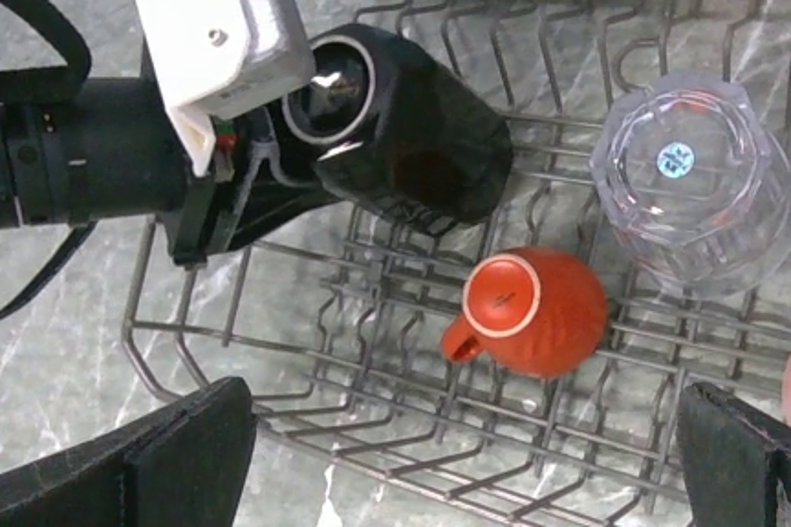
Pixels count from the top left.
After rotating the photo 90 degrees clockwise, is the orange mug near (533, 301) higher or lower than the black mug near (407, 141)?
Lower
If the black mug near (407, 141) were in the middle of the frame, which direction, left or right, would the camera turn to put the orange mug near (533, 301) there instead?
Right
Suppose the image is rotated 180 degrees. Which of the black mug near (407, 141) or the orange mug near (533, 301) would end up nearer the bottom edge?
The black mug
